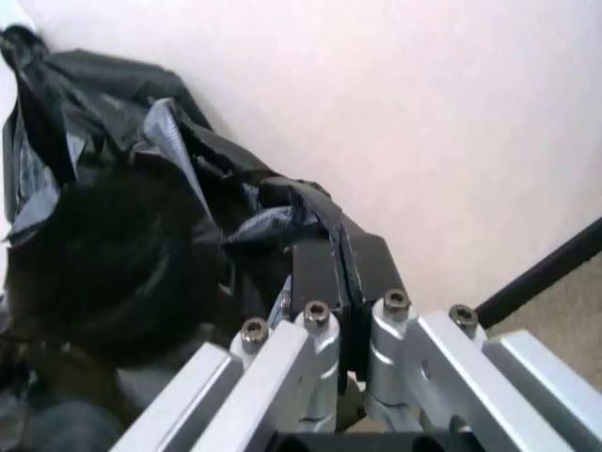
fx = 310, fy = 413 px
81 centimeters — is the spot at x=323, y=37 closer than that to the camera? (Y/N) Y
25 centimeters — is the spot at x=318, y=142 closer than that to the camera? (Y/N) N
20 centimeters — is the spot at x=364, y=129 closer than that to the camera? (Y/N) N
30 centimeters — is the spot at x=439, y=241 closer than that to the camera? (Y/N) N
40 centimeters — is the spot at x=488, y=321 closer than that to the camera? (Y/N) N
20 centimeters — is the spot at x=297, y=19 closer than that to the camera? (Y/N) N
